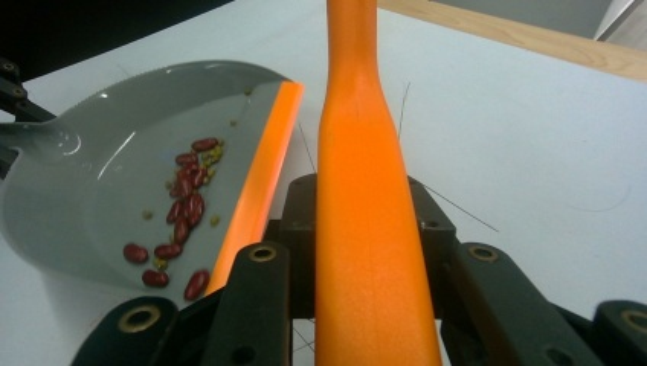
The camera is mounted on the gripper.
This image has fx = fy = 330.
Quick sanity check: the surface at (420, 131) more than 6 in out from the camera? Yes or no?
yes
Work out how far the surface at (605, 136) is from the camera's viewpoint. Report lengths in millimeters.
237
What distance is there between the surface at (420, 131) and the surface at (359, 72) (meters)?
0.174
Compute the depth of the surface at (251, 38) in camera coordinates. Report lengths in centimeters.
40.3
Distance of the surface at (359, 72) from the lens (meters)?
0.101
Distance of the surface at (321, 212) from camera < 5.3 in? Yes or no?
yes
